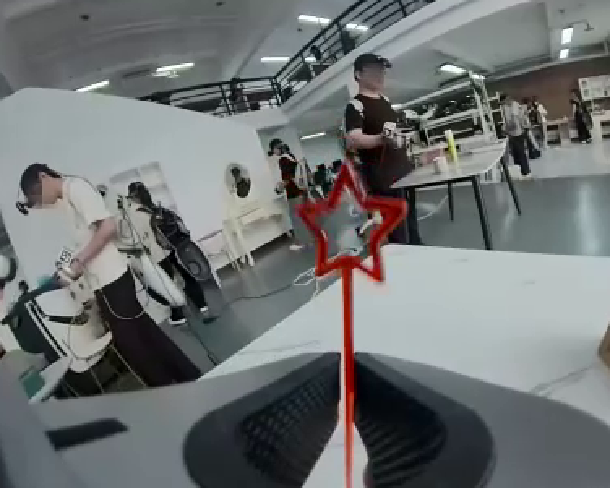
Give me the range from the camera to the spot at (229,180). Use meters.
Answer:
3.95
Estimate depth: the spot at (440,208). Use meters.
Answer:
2.86
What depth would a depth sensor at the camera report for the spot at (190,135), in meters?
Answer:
3.55
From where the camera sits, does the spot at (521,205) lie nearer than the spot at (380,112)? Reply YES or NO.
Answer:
NO.
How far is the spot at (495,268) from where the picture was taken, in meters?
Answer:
0.35
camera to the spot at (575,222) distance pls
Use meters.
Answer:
1.29
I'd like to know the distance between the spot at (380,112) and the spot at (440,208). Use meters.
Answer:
1.87
